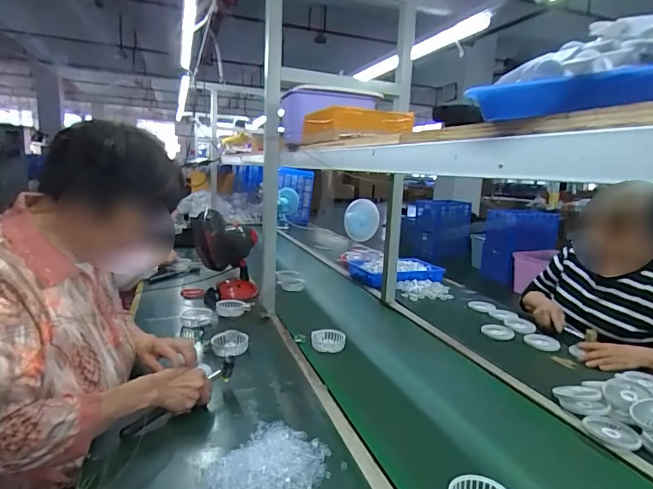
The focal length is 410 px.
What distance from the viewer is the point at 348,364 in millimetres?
1072

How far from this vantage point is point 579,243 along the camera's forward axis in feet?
4.785

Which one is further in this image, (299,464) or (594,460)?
(594,460)

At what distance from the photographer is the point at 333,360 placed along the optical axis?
1094 millimetres

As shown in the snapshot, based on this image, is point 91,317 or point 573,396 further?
point 573,396

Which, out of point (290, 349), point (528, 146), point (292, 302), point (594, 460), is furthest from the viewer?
point (292, 302)

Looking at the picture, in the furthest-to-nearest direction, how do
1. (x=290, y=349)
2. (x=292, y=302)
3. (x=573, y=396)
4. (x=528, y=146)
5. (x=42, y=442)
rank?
1. (x=292, y=302)
2. (x=290, y=349)
3. (x=573, y=396)
4. (x=42, y=442)
5. (x=528, y=146)

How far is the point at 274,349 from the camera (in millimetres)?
1109

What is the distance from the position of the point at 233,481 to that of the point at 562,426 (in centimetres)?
65.0

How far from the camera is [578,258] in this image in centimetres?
150.3

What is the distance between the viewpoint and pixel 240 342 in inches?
42.27

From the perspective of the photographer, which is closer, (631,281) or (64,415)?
(64,415)

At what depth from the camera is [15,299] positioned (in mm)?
634

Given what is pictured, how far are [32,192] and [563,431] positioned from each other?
3.693ft

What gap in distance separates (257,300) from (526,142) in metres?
1.236

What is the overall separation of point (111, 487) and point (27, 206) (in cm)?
51.4

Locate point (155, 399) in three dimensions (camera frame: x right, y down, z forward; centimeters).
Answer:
(-30.6, 27.6, 73.7)

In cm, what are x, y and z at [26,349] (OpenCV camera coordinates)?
(-45.9, 16.1, 63.2)

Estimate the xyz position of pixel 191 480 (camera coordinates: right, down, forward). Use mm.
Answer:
(-208, 362, 634)

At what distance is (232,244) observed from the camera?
1455 millimetres

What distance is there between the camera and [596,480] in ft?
2.336

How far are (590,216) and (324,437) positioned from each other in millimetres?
1157

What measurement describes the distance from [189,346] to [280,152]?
2.125 feet
